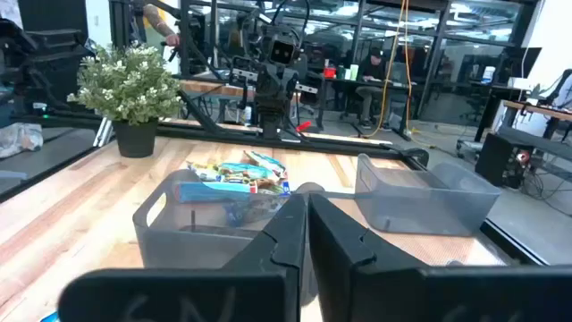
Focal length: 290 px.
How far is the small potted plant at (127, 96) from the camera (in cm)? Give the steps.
True size ≈ 14.6 cm
Endpoints: (107, 117), (163, 61)
Apparent size = sqrt((163 - 107)^2 + (117 - 61)^2) = 79 px
Distance from the camera = focal length * true size / apparent size = 290 * 14.6 / 79 = 53.6 cm
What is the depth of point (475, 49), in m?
4.481
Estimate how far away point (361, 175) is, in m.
0.511
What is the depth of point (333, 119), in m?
5.201
